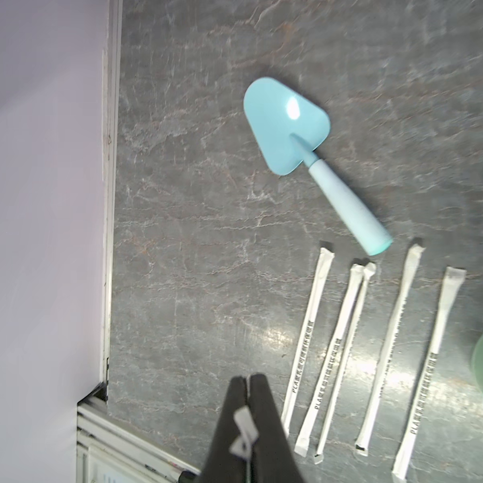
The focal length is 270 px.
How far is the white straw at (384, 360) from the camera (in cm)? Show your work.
Actual size ≈ 23.7 cm
Opposite edges: (359, 454), (417, 244)
Apparent size = √((417 - 359)² + (454 - 244)²) = 218 px
Depth = focal length × actual size / apparent size = 270 × 23.7 / 218 = 29.4 cm
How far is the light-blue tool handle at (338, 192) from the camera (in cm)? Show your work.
Actual size ≈ 10.3 cm
Opposite edges: (314, 161), (383, 250)
Apparent size = √((383 - 314)² + (250 - 161)²) = 113 px
Depth = focal length × actual size / apparent size = 270 × 10.3 / 113 = 24.6 cm
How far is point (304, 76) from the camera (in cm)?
28.4
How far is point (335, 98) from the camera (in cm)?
27.6
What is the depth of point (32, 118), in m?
0.331
